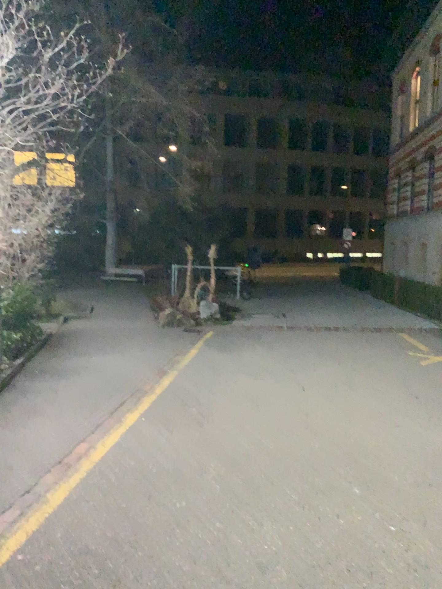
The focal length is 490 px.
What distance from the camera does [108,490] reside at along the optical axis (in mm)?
3363

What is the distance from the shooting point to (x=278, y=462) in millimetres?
3787

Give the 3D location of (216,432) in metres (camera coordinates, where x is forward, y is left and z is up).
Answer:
(4.44, 0.03, -1.31)

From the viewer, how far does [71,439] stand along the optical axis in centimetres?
425

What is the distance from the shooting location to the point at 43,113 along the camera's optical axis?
434cm

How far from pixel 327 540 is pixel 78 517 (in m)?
1.49

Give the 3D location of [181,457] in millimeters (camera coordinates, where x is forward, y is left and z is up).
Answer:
(3896, 304, -1350)

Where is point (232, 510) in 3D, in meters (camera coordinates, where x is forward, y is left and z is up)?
(3.07, -0.08, -1.39)

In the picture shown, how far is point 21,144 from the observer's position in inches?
177

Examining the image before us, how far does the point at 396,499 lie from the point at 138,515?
1.66 meters

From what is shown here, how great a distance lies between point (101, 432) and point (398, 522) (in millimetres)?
2614

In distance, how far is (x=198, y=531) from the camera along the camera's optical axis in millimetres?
2842

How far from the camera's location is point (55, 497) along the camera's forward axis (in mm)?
3273

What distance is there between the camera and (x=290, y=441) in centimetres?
420

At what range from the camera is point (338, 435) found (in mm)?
4359
